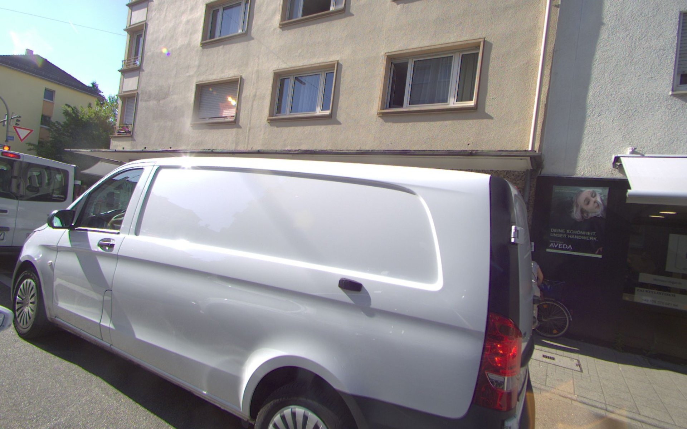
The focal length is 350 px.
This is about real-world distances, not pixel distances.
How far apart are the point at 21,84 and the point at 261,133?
41.2 m

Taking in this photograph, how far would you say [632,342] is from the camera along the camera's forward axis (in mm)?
5853

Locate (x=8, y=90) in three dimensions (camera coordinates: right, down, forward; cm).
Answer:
(-3368, -1285, 3528)

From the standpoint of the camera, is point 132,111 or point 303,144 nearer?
point 303,144

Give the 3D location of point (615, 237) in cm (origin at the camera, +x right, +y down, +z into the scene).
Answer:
(466, 21, 609)

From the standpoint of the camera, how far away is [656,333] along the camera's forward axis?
5692 mm

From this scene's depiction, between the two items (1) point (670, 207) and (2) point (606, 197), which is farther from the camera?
(2) point (606, 197)

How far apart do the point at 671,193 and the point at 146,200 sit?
18.9ft

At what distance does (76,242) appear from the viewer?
310cm

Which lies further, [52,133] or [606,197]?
[52,133]

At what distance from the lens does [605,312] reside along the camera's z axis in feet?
19.8

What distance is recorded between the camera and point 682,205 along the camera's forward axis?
4304mm

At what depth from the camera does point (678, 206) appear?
4287mm

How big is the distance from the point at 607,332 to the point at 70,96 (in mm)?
51189

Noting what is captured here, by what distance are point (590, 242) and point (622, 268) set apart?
0.61m

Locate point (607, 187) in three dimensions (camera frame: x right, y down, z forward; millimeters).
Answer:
(4557, -609, 6123)

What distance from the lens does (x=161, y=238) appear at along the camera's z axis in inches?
102

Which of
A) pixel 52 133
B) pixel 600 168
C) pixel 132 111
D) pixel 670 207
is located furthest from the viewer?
pixel 52 133

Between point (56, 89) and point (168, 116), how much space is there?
1456 inches

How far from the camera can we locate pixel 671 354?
18.2 feet

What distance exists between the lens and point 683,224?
11891mm

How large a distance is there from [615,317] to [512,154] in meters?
3.19

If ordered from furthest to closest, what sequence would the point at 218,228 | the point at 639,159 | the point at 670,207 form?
the point at 639,159 → the point at 670,207 → the point at 218,228
